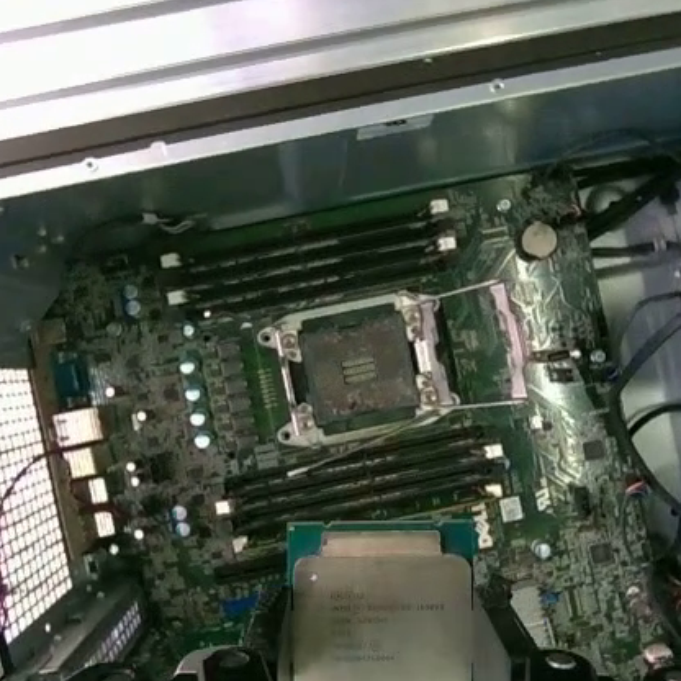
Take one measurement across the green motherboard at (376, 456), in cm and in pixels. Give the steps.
Real span: about 27.9 cm
Opposite edges: (112, 494), (603, 424)
Span in the image = sqrt((603 - 112)^2 + (494 - 424)^2) = 496 px
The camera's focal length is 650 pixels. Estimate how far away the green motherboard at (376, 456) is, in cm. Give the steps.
Depth = focal length * real span / span in the image = 650 * 27.9 / 496 = 36.6 cm
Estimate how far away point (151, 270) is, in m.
0.362
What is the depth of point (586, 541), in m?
0.369
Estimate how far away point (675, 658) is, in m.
0.365
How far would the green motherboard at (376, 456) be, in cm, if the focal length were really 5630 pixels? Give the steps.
Depth = focal length * real span / span in the image = 5630 * 27.9 / 496 = 316.7 cm
